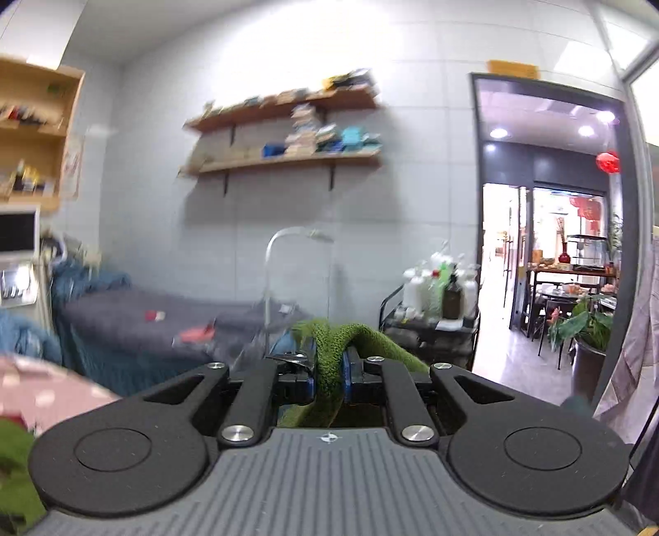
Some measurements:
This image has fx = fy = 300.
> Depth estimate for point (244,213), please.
I'd say 1665 mm.
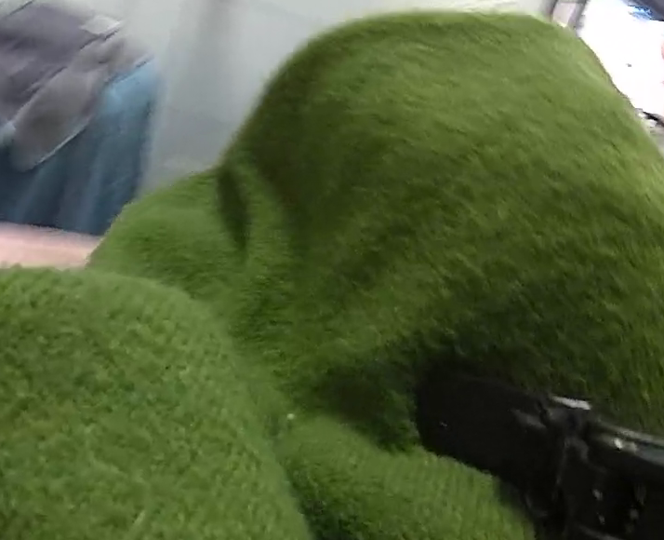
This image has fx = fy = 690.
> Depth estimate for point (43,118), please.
I'd say 889 mm.
